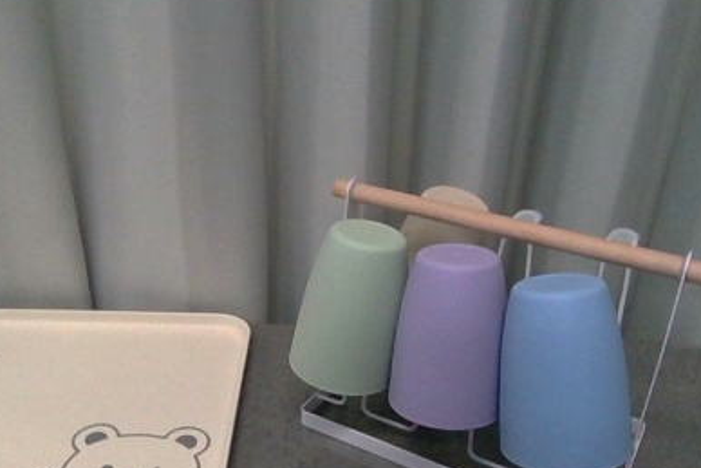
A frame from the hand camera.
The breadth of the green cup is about 6.6 centimeters.
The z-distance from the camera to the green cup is 48.0 centimeters.
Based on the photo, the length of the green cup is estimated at 12.1 centimeters.
